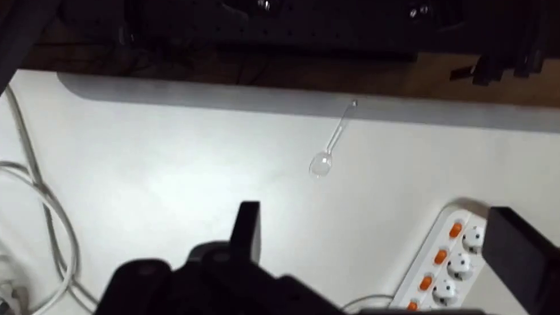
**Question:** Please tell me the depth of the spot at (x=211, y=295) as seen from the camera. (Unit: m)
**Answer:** 0.110 metres

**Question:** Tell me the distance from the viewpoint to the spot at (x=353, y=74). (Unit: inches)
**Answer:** 49.4 inches

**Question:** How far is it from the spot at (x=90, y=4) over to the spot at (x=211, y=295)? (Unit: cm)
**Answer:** 55.0 centimetres

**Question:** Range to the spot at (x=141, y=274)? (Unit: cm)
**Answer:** 10.5 centimetres

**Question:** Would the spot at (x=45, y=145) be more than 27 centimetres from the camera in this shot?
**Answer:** Yes

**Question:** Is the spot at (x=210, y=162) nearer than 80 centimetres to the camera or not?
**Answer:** Yes

